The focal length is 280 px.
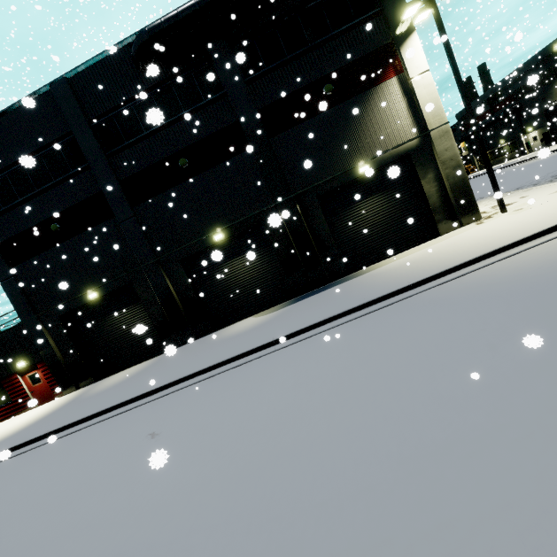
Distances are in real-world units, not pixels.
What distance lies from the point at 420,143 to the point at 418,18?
214 inches

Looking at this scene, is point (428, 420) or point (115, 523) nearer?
point (428, 420)

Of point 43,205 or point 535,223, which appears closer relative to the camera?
point 535,223

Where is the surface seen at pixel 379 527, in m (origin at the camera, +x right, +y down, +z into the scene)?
(1.10, 2.72, 3.09)

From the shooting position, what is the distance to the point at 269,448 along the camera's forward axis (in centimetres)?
508

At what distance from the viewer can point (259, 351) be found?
1003cm

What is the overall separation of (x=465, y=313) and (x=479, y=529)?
15.9 ft

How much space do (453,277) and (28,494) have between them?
13333 mm

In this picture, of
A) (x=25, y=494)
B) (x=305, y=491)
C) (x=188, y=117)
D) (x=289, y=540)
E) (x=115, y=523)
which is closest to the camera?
(x=289, y=540)

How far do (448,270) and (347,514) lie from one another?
808 cm

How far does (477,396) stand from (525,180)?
24.6m

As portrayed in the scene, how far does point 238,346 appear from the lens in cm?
1101

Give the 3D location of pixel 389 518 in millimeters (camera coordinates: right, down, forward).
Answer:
(1225, 2659, 3137)

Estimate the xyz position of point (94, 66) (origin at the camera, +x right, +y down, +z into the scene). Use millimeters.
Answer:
(-9193, -10549, 14147)

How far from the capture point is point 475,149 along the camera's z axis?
49996mm

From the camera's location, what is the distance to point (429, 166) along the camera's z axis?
13884 millimetres

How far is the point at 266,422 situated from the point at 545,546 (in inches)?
171

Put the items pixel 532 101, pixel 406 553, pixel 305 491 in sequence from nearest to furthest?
pixel 406 553
pixel 305 491
pixel 532 101

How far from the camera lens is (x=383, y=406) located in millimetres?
4843

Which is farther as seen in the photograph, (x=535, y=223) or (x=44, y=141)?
(x=44, y=141)

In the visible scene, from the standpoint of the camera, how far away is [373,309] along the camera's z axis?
9.17m

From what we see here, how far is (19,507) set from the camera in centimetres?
697

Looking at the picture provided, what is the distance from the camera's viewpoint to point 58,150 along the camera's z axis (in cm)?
1501
